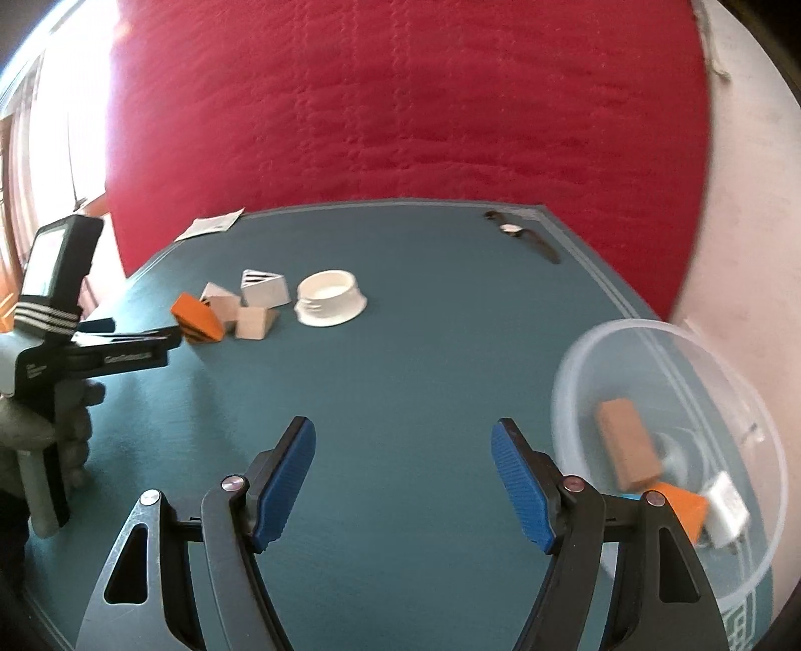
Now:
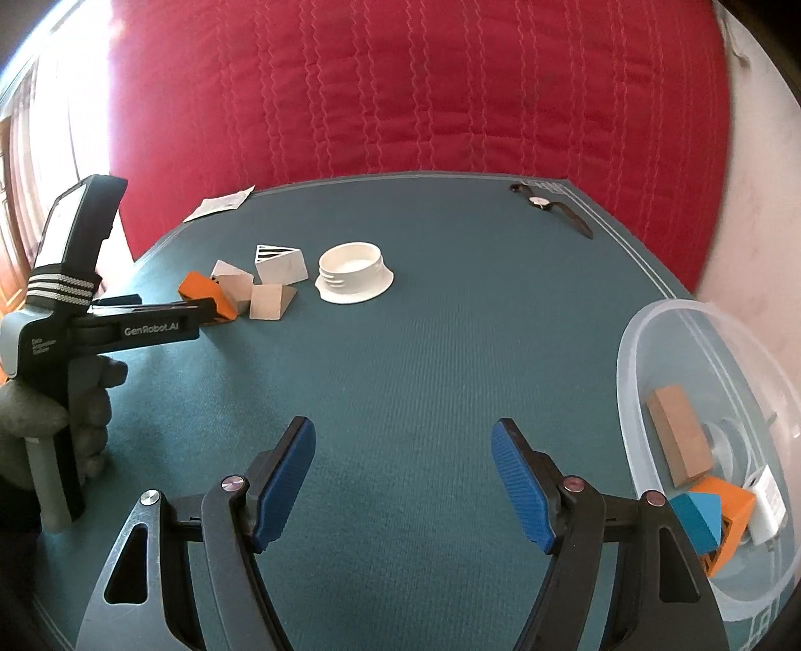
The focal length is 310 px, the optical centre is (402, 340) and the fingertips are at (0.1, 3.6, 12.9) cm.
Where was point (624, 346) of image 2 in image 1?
[568, 362]
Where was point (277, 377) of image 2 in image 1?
[260, 391]
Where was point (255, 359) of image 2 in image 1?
[239, 376]
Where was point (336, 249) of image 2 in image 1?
[314, 276]
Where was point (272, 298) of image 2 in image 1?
[256, 319]
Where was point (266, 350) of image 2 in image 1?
[249, 367]
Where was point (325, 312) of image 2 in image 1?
[302, 334]
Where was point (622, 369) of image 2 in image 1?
[562, 383]
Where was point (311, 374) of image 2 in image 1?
[289, 390]
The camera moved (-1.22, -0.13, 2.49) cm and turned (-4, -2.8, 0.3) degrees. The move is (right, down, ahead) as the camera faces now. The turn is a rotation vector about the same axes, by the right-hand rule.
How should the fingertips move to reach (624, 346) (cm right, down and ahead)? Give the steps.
Same point in image 1: (568, 362)
Lens distortion: too large to triangulate
Depth by eye ≈ 13.7 cm
Right of the camera ≈ 12.1 cm
Down from the camera ≈ 0.3 cm
Offset = (right, down, depth) − fingertips = (12.1, 0.3, 13.7) − (0.1, 3.6, 12.9) = (12.0, -3.3, 0.8) cm
Would closing now pinch that exact spot? no
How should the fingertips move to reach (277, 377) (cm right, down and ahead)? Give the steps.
Same point in image 1: (260, 391)
Lens distortion: small
Without the rotation = (260, 391) rotated by (4, 2.8, -0.3) degrees = (279, 369)
Shift in y = 369 − 377 = -8 px, too small to triangulate
Depth by eye ≈ 18.2 cm
Right of the camera ≈ -7.8 cm
Down from the camera ≈ 2.3 cm
Offset = (right, down, depth) − fingertips = (-7.8, 2.3, 18.2) − (0.1, 3.6, 12.9) = (-7.9, -1.3, 5.3) cm
Would closing now pinch that exact spot? no
